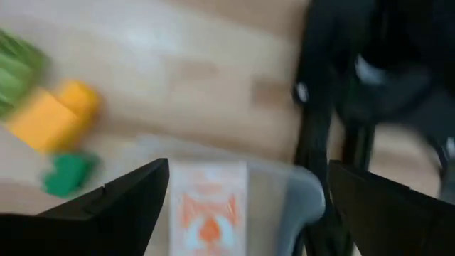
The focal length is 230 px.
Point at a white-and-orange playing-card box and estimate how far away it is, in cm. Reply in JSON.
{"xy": [209, 184], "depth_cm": 22.3}
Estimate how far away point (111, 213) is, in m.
0.063
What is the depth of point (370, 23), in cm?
17.3
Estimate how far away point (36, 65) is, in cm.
18.5
